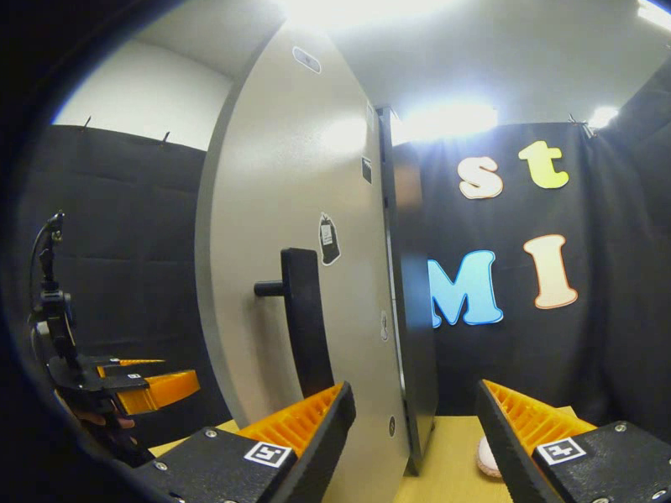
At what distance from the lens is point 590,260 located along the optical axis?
603 millimetres

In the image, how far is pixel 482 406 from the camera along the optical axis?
105 millimetres

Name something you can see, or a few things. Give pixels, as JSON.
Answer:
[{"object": "dark door handle", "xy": [303, 318]}]

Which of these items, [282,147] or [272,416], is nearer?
[272,416]

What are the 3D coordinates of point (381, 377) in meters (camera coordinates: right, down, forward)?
(0.052, 0.191, 0.320)

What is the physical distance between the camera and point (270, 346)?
163 millimetres

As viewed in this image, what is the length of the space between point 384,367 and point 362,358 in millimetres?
81

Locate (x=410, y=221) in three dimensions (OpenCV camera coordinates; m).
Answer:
(0.148, -0.070, 0.522)

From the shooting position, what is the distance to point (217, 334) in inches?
5.17

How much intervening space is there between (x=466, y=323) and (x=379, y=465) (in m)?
0.68

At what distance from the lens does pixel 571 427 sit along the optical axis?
0.167ft

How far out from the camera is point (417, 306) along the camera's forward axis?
49.3cm

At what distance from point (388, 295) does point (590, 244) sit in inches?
32.93

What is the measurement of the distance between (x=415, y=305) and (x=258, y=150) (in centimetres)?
41.4

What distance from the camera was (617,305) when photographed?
464 mm

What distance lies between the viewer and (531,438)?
0.06 m

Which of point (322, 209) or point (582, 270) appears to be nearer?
point (322, 209)

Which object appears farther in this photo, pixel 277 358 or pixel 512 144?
pixel 512 144
